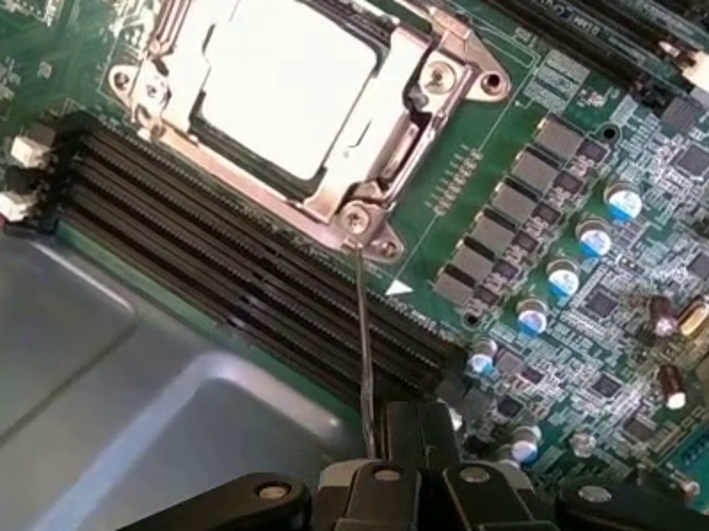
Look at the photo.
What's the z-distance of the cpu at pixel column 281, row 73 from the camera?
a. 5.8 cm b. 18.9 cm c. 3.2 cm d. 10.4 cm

b

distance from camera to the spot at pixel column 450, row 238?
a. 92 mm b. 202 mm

b

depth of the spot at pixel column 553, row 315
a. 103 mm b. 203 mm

b

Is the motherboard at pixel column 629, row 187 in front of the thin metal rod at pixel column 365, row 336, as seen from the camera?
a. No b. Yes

b

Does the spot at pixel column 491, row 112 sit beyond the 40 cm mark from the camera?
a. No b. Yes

a

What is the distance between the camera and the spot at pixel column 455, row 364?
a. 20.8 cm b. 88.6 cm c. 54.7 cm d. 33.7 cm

a

